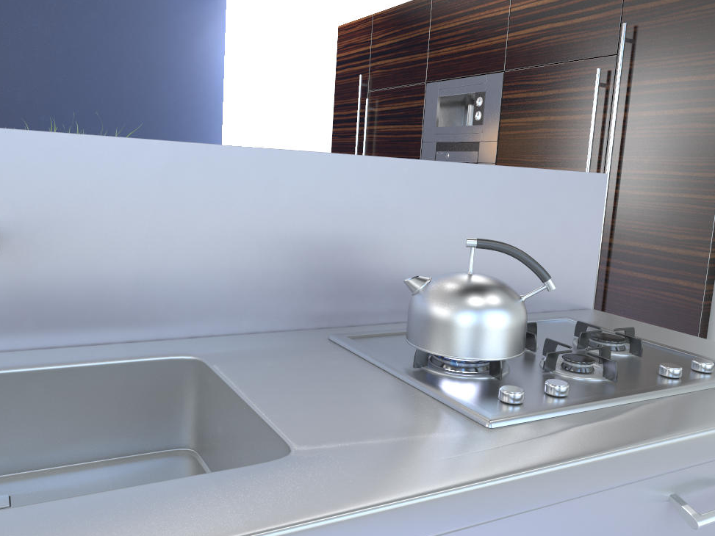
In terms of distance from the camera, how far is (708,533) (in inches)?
42.6

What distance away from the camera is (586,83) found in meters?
3.32

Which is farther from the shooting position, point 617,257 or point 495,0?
point 495,0

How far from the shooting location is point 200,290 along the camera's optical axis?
132 cm

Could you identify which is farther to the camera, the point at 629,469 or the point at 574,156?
the point at 574,156

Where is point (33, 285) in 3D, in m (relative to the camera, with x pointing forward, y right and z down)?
(1.17, -0.58, 0.03)

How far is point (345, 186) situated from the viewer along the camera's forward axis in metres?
1.44

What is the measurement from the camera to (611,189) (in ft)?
10.5

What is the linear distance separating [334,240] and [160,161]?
0.41 metres

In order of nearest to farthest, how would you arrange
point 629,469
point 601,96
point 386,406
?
point 629,469, point 386,406, point 601,96

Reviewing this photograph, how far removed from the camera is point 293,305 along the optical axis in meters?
1.43

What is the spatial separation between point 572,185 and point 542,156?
1902 mm

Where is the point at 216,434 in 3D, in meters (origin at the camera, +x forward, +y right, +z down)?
(1.13, -0.24, 0.29)

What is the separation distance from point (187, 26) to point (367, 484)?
7478 millimetres

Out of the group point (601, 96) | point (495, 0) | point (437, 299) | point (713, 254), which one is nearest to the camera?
point (437, 299)

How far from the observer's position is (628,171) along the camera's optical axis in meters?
3.12

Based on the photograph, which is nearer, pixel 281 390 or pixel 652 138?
pixel 281 390

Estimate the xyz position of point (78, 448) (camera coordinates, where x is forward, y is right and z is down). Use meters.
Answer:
(1.14, -0.49, 0.32)

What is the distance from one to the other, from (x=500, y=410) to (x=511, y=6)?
335 centimetres

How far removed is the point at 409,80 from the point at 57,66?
4.12 metres

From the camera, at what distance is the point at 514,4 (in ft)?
12.3

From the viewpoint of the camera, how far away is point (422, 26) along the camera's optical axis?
14.9 feet

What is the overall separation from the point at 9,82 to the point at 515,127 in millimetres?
5353
